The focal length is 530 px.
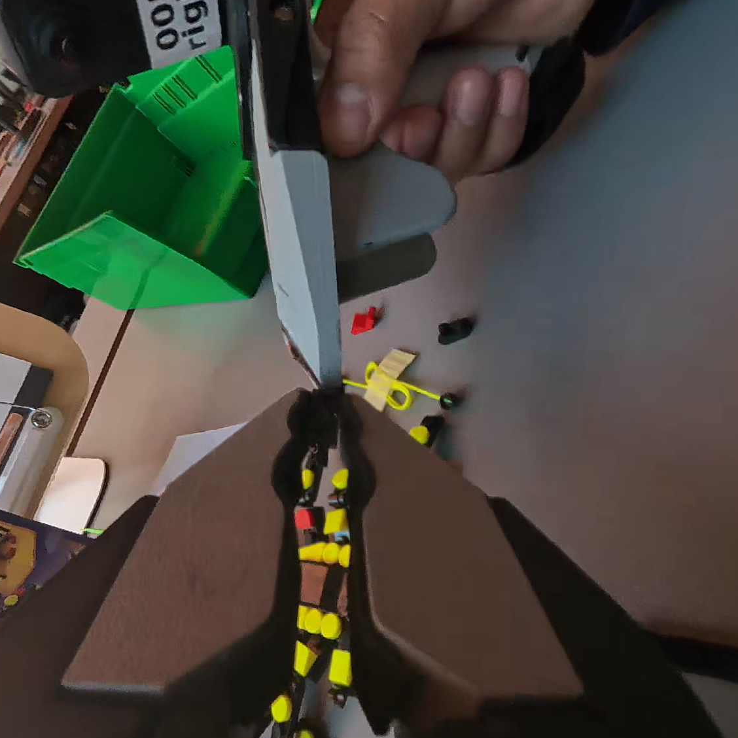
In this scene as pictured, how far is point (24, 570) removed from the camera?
0.238 meters

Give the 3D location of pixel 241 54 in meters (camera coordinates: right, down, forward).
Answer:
(-0.043, -0.099, 0.184)

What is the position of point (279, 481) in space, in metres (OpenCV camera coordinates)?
(-0.018, 0.022, 0.096)

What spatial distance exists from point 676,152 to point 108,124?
531 mm

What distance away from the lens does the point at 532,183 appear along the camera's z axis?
0.816 feet

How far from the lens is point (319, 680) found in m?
0.171

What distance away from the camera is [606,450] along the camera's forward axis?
0.543ft

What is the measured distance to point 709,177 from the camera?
0.195 meters

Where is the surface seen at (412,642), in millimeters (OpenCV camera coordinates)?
(5, 36, 65)

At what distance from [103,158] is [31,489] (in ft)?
1.243

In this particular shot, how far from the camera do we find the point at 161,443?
351mm

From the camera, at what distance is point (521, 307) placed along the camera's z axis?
0.705 feet

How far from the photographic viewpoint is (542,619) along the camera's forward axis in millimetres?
70

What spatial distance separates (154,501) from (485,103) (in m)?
0.170

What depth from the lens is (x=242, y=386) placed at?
31.9cm
